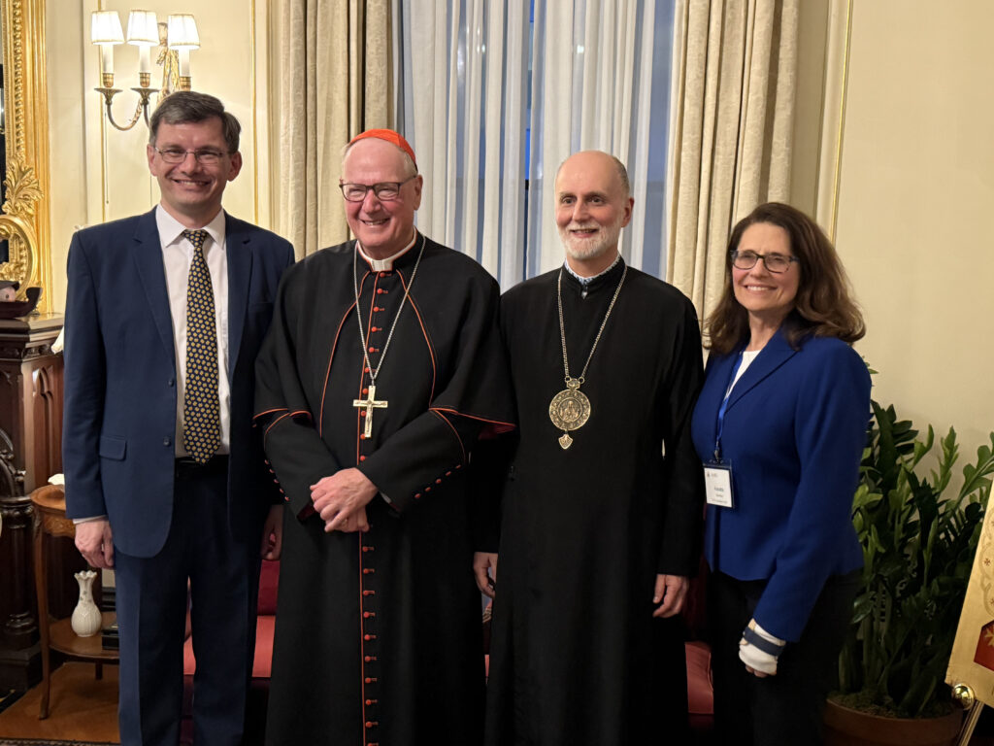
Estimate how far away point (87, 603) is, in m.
3.42
